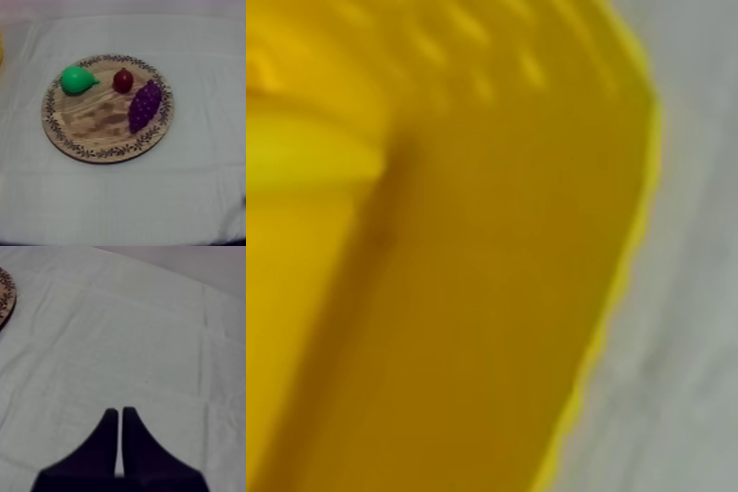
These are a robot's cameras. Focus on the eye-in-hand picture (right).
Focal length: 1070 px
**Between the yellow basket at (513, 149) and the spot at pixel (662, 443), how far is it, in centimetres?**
about 13.3 cm

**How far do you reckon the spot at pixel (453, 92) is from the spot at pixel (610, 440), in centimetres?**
about 13.3 cm

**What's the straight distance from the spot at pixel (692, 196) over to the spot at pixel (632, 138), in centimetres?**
about 13.6 cm

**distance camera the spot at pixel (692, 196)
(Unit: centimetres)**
about 38.4 cm

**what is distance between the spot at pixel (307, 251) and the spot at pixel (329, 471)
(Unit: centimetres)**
about 7.0 cm

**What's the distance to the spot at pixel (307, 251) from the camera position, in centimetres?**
about 33.4 cm

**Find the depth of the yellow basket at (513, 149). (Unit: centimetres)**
about 30.0 cm

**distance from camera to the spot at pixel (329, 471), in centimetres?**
about 32.1 cm

